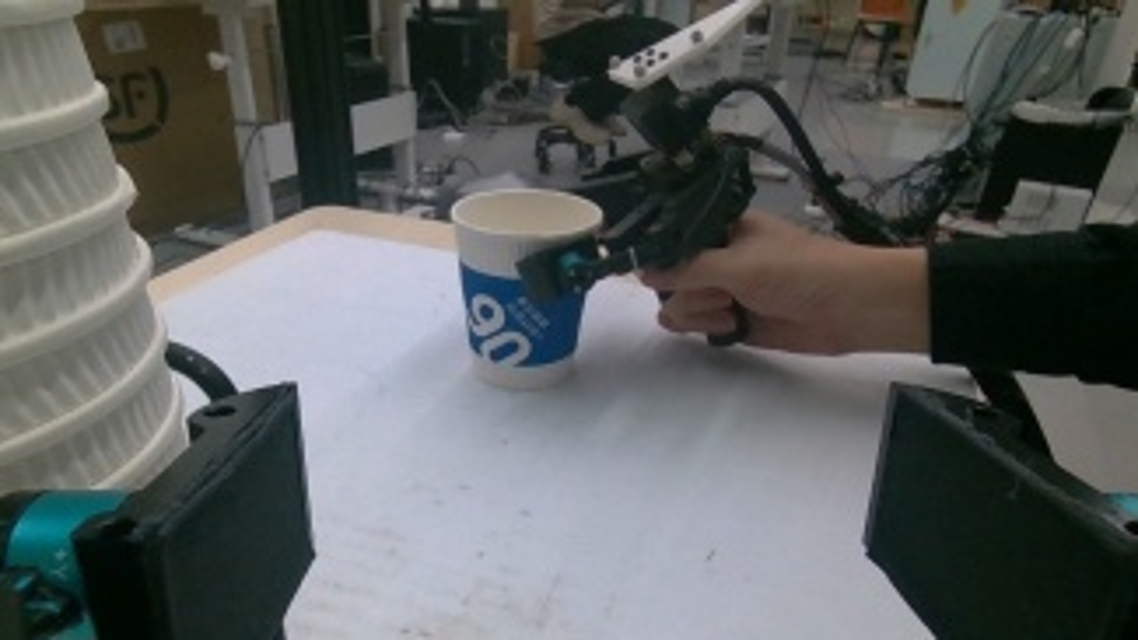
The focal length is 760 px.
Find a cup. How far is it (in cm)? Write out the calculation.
Location: (509, 333)
Opposite edges: (526, 190), (526, 386)
Apparent span = 386 − 190 = 196 px
Actual span ≈ 10.9 cm
Depth = focal length × actual span / apparent span = 760 × 10.9 / 196 = 42.3 cm
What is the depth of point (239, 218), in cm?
258.9
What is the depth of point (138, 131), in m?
2.375
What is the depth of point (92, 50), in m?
2.213
